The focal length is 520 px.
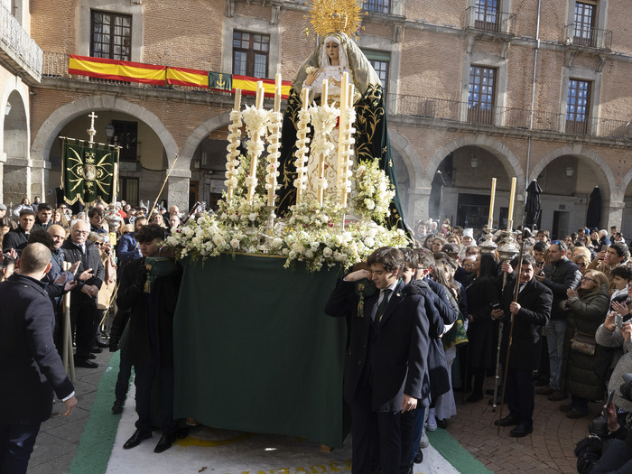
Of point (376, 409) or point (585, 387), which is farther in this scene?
point (585, 387)

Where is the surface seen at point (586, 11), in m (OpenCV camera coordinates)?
(11.48, -9.61, 22.14)

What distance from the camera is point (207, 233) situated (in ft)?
14.5

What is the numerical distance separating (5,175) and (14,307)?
47.5 feet

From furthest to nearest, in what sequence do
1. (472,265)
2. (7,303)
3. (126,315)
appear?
(472,265), (126,315), (7,303)

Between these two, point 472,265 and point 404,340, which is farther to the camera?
point 472,265

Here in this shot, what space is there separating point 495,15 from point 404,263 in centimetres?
2062

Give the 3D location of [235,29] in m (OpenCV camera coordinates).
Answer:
(-2.85, -7.32, 18.20)

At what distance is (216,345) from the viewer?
4.45 m

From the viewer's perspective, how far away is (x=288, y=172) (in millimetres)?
6009

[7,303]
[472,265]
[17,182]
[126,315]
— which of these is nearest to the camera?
[7,303]

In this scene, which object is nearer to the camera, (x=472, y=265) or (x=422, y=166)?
(x=472, y=265)

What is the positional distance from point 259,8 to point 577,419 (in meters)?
16.9

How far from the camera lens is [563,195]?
2459 cm

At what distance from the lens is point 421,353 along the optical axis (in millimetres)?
3547

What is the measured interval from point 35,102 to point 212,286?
14952 millimetres

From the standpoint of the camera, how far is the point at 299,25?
18.7m

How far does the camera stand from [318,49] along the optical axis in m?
5.69

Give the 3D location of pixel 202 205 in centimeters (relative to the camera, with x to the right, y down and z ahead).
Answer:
(-173, -49, 796)

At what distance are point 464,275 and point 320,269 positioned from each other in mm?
3348

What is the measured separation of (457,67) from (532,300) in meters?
17.5

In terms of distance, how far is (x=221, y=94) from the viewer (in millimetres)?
17716

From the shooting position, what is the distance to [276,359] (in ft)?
14.3
